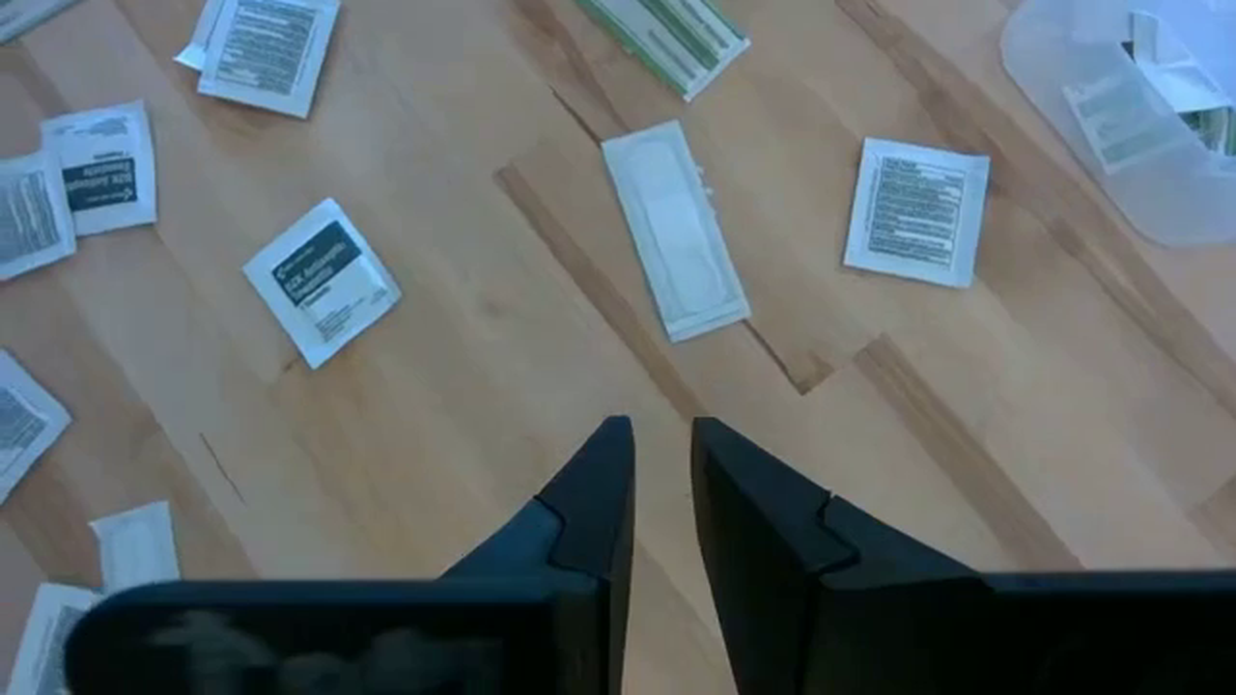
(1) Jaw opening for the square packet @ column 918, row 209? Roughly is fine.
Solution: About 5 cm
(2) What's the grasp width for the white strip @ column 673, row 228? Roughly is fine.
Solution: About 4 cm
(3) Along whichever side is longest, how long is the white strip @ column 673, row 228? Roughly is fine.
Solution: About 9 cm
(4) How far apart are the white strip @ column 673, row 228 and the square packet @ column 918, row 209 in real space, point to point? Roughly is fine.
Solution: About 10 cm
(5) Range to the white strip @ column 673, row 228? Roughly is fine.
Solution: About 26 cm
